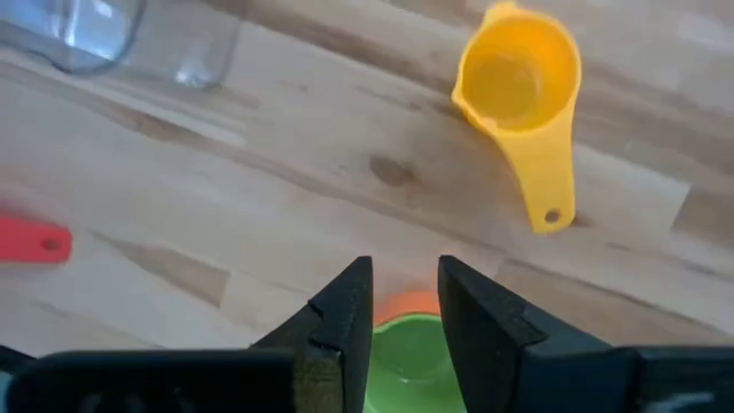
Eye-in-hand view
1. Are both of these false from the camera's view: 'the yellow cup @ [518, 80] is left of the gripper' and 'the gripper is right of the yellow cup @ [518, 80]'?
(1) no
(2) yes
2
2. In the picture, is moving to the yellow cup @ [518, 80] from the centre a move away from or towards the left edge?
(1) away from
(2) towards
1
